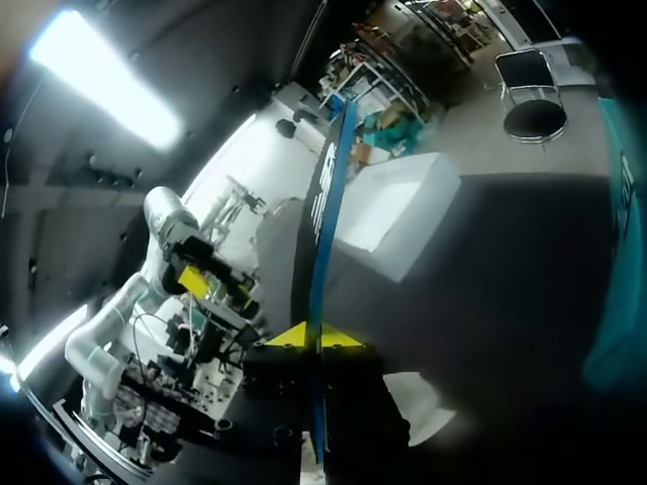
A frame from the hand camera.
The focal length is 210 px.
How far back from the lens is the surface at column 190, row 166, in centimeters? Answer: 376.5cm
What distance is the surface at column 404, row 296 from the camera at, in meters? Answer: 0.368m
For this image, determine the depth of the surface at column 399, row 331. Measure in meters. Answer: 0.325m
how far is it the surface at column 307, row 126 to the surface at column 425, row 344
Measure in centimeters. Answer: 494.0cm
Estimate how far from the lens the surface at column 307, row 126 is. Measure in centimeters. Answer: 430.6cm
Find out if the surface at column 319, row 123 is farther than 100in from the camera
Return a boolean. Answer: true
